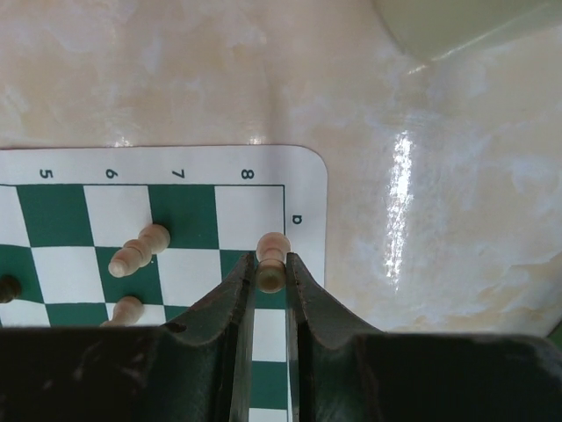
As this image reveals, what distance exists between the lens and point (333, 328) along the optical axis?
0.073 m

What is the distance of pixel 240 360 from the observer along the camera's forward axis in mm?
69

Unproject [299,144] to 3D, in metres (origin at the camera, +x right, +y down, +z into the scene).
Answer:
(0.009, -0.035, 0.173)

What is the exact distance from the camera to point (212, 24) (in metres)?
0.160

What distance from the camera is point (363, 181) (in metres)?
0.176

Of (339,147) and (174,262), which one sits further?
(174,262)

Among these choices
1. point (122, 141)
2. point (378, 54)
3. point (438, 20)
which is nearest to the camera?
point (438, 20)

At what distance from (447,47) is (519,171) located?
0.236ft

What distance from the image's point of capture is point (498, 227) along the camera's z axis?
0.178 m

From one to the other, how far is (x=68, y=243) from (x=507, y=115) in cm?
24.2

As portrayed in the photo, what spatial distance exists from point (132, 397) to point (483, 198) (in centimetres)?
18.7

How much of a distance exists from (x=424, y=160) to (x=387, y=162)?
1.8 centimetres

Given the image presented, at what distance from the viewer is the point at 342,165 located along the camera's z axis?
0.175 metres

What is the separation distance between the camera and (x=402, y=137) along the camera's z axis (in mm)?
169

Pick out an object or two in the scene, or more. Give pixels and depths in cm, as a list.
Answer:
- green-and-white checked mat [309, 189]: 17.9 cm

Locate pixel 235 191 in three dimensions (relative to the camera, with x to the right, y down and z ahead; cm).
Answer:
(-2.4, -1.2, 18.2)

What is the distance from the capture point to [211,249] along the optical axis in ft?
0.630

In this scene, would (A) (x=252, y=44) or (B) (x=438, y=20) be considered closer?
(B) (x=438, y=20)
